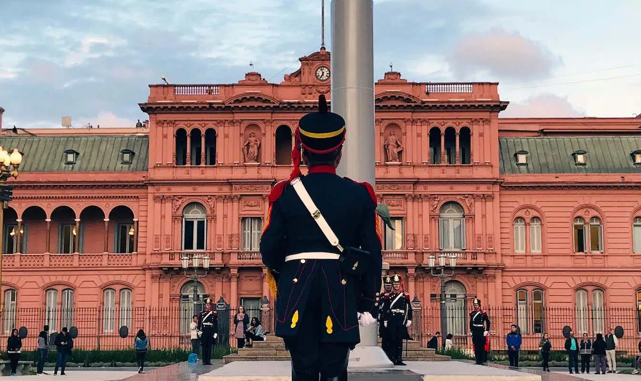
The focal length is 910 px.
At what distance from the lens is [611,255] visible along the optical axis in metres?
48.7

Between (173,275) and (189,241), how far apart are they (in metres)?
2.17

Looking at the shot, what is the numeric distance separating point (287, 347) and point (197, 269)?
41794mm

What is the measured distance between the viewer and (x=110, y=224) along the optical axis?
5076 cm

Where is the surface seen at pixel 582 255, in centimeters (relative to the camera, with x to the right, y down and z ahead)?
(1397, 349, 4875)

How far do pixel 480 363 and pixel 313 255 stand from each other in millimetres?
20859

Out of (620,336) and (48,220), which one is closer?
(620,336)

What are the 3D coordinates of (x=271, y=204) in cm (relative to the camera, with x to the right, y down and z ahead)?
(-35, 10, 663)

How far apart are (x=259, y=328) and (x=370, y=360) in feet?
80.1

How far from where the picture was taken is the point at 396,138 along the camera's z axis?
49.2m

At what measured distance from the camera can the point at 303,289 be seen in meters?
6.24

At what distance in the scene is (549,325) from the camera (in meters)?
47.2

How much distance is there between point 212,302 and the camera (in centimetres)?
4280

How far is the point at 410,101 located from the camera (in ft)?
160

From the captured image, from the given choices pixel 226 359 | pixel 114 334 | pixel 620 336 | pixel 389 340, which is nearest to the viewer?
pixel 389 340

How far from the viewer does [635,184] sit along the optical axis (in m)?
49.1

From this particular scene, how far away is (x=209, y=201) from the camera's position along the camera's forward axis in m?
48.7

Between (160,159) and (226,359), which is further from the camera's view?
(160,159)

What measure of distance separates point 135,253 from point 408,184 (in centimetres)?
1508

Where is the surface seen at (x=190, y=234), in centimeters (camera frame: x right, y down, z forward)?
(-698, 234, 4896)

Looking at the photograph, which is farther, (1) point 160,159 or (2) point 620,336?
(1) point 160,159

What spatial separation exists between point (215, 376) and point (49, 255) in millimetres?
34919

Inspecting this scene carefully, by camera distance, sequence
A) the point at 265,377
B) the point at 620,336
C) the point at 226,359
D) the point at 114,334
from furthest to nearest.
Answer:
the point at 114,334
the point at 620,336
the point at 226,359
the point at 265,377
